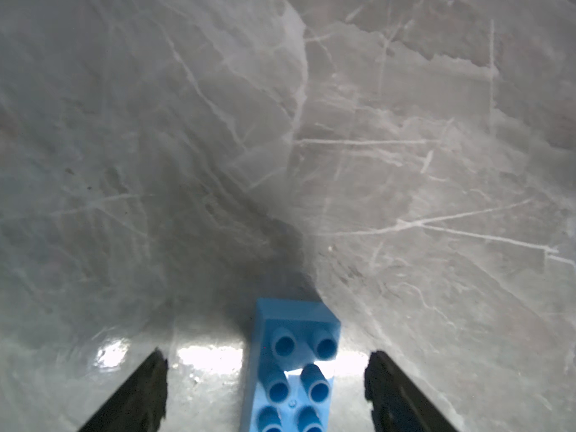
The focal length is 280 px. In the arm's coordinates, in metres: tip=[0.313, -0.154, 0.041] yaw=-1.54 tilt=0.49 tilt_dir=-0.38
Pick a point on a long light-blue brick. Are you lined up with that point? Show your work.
Long light-blue brick: at (290, 389)
Where the gripper would land: (267, 350)
Offset right in the image ≈ 0.008 m
Offset up in the image ≈ -0.012 m
Image right, in the arm's axes = (cos(yaw), sin(yaw)) = (cos(-1.54), sin(-1.54)) = (0.031, -1.000)
Image up, in the arm's axes = (-sin(yaw), cos(yaw)) = (1.000, 0.031)
Move = offset right × image right + offset up × image up = 0.008 × (0.031, -1.000) + (-0.012) × (1.000, 0.031) = (-0.012, -0.008) m
New position = tip + move = (0.313, -0.154) + (-0.012, -0.008) = (0.301, -0.162) m
Length of the move = √((-0.012)² + (-0.008)²) = 0.014 m
Lined up (within 0.02 m)? 0.014 < 0.02, so yes
